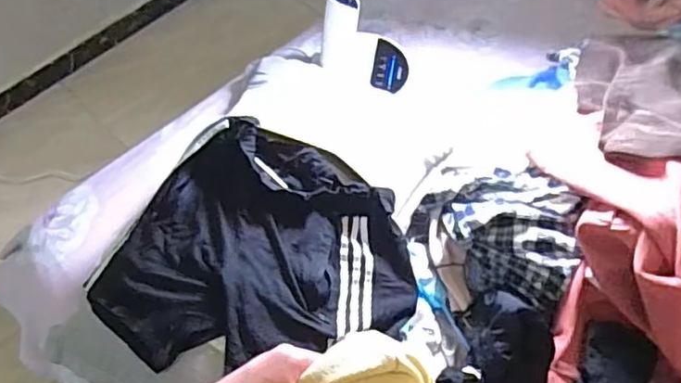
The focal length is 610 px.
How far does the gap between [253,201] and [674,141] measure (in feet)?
1.86

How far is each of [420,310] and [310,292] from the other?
21.9cm

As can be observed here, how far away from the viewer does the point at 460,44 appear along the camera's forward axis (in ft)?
4.41

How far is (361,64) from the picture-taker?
1254 millimetres

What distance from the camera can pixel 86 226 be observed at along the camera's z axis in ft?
3.41

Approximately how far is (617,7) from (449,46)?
34.4cm

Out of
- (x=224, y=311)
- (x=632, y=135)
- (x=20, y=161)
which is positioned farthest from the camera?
(x=20, y=161)

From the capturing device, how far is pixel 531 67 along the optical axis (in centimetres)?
131.3

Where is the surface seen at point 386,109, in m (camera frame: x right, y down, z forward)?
(0.076, -0.143, 1.169)

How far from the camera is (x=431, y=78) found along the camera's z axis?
4.133 feet

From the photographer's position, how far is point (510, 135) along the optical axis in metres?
1.08

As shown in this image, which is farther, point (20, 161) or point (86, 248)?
point (20, 161)

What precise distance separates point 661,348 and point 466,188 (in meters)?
0.34

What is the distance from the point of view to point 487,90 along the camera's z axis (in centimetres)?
120.8

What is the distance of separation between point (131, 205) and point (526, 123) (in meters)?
0.69

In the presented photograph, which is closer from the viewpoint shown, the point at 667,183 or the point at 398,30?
the point at 667,183

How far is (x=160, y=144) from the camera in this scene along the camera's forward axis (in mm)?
1162

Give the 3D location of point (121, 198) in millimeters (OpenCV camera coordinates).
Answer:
(-402, 13, 1081)

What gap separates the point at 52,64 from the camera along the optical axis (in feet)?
5.56

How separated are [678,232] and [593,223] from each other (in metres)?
0.10

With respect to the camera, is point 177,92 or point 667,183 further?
point 177,92

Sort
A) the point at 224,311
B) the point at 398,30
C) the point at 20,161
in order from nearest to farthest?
the point at 224,311
the point at 398,30
the point at 20,161

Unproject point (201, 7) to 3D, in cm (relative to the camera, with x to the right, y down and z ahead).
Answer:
(-40.4, -51.5, 177.2)
